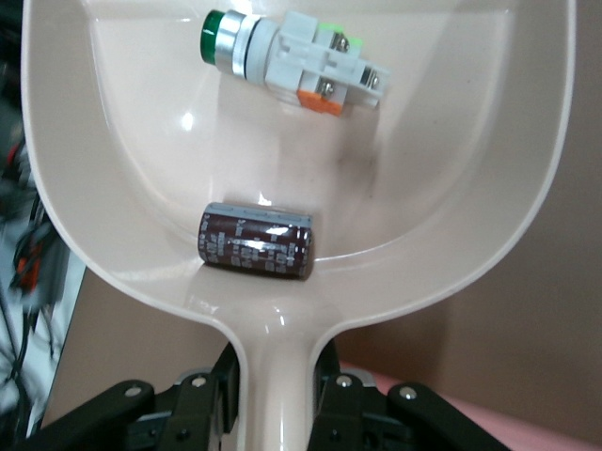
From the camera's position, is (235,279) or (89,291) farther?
(89,291)

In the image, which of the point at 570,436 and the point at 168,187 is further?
the point at 570,436

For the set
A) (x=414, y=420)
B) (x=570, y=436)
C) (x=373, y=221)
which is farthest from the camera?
(x=570, y=436)

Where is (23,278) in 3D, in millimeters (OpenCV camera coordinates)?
(-305, 53, 394)

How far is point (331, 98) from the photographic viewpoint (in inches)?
7.34

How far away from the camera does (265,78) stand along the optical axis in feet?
0.61

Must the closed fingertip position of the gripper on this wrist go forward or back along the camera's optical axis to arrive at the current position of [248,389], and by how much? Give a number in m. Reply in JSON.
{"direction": "back", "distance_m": 0.033}

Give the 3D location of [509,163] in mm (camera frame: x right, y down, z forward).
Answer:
(102, -33, 180)

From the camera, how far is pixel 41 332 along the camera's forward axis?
1.328ft

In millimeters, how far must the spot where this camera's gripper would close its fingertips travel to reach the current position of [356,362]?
207

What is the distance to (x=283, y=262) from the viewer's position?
0.18m

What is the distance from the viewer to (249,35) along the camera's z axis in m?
0.18

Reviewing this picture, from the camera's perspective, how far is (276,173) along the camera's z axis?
0.670ft

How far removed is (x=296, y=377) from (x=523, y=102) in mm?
169

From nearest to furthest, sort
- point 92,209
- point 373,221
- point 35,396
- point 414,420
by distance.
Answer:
point 414,420, point 92,209, point 373,221, point 35,396

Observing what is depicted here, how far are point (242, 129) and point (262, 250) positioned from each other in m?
0.07

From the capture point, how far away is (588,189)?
34.3cm

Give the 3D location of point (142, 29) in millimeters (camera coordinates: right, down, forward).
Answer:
(-89, -111, 199)

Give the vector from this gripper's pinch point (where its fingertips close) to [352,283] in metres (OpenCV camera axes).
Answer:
(0.034, -0.036, 0.017)

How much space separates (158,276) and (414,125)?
5.97 inches

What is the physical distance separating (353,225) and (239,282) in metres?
0.07

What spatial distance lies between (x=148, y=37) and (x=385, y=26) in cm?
13.0

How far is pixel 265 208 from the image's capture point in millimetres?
204

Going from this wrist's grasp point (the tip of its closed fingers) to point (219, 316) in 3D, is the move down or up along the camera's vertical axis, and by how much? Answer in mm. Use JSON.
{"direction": "up", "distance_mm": 27}

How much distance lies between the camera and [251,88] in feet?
0.66

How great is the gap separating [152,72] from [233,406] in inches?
7.00
